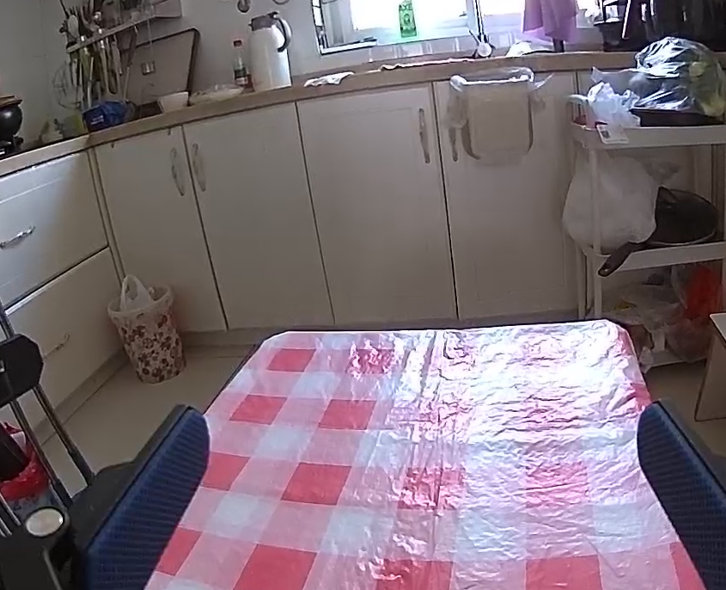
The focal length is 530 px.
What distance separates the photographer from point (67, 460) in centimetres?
122.5

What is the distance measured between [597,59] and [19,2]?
214.9 cm

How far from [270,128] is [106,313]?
2.675 ft

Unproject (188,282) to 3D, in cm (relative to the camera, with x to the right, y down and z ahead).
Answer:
(-56.2, -3.4, 163.9)

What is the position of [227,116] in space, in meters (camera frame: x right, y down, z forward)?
(-0.390, -0.491, 1.391)

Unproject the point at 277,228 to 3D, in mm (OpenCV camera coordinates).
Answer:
(-246, -188, 1501)

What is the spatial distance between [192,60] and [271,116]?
724mm

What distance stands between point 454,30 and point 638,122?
974 mm

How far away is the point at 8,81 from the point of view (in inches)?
63.60

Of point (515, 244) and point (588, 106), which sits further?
point (515, 244)

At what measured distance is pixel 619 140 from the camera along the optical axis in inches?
36.67

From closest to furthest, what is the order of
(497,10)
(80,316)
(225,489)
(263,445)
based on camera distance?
(225,489) < (263,445) < (80,316) < (497,10)

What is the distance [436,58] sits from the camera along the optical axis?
1648 mm

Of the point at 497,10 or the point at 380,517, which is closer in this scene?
the point at 380,517

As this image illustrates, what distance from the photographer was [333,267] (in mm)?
1515

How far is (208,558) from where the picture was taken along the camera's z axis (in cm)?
39.5

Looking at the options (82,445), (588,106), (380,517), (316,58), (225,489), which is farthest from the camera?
(316,58)

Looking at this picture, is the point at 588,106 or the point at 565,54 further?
the point at 565,54

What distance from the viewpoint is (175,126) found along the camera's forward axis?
4.705 feet

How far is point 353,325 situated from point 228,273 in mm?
415

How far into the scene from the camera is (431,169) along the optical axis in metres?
1.334

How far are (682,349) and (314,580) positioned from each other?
44.09 inches

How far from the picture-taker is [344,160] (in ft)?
4.524
